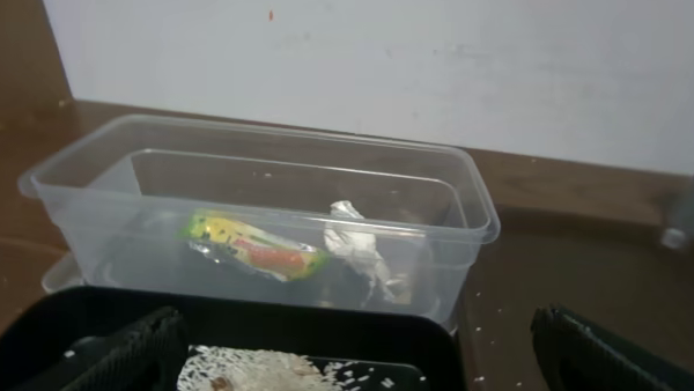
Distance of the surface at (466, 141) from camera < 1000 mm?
Yes.

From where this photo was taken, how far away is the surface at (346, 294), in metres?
0.291 m.

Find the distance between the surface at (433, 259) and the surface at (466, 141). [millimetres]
385 mm.

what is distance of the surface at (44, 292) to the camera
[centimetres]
30.7 cm.

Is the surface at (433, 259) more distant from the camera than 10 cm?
Yes.

